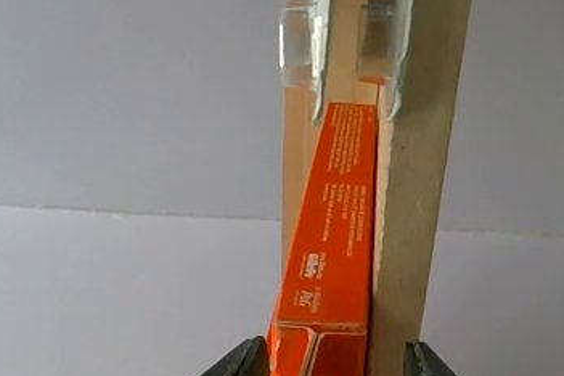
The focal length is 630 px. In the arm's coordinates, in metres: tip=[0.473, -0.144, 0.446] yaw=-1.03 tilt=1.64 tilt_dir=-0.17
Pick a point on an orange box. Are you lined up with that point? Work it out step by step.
Orange box: at (323, 367)
Where the gripper would land if lowered vertically: right of the image
Error right in the image: about -0.011 m
Error up in the image: about 0.017 m
Image right, in the arm's axes = (cos(yaw), sin(yaw)) = (cos(-1.03), sin(-1.03)) = (0.515, -0.857)
Image up, in the arm's axes = (-sin(yaw), cos(yaw)) = (0.857, 0.515)
Move = error right * image right + error up * image up = -0.011 * (0.515, -0.857) + 0.017 * (0.857, 0.515) = (0.009, 0.018) m
Goal = tip + move = (0.473, -0.144) + (0.009, 0.018) = (0.482, -0.126) m
Distance to move = sqrt(0.009^2 + 0.018^2) = 0.02012 m
Lined up (within 0.02 m)? 0.02012 >= 0.02, so no
